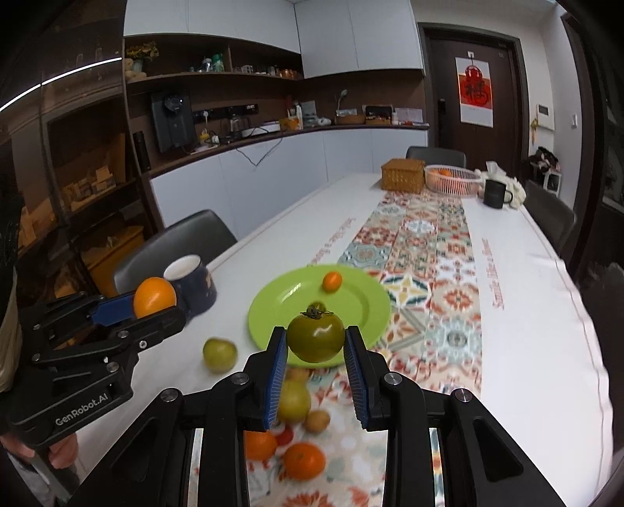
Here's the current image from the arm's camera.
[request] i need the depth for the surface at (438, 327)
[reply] 31.9 cm.
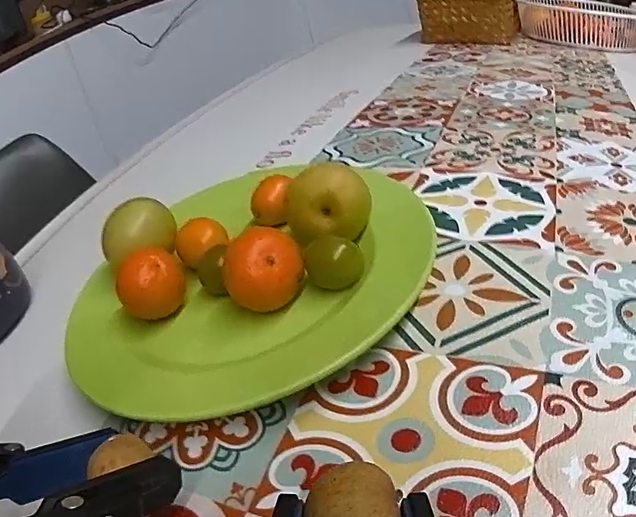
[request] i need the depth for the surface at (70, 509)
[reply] 10.6 cm.
